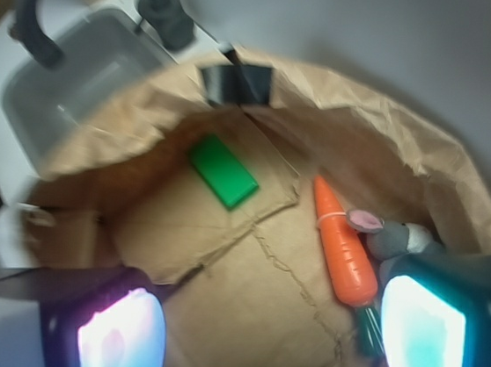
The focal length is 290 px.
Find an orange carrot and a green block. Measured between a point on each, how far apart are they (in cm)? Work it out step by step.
Orange carrot: at (342, 249), depth ≈ 19.6 cm
Green block: at (222, 171), depth ≈ 22.9 cm
Gap in the image plane ≈ 10.1 cm
Depth gap = 22.9 − 19.6 = 3.3 cm
Total distance = √(gap in the image plane² + depth gap²) = √(10.1² + 3.3²) = 10.6 cm
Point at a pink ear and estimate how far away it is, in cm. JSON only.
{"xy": [364, 220], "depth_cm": 17.8}
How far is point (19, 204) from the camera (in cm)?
11.1
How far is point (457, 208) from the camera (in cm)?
13.7
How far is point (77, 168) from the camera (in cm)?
12.9
